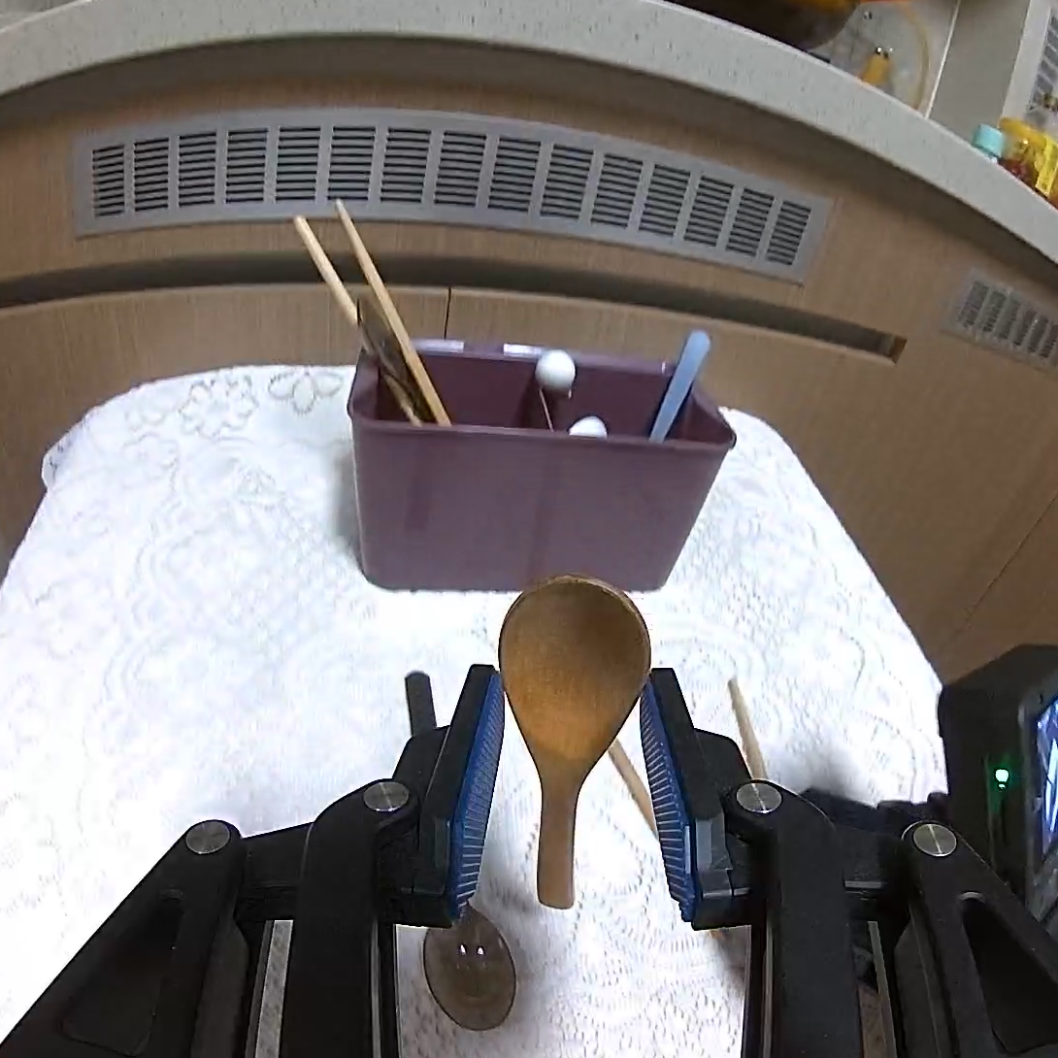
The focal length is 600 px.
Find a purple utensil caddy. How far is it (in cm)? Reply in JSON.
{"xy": [538, 490], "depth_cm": 28.1}
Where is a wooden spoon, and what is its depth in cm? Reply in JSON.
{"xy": [572, 694], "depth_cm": 11.8}
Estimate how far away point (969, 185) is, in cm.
37.6
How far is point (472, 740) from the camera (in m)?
0.093
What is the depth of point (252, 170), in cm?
31.0
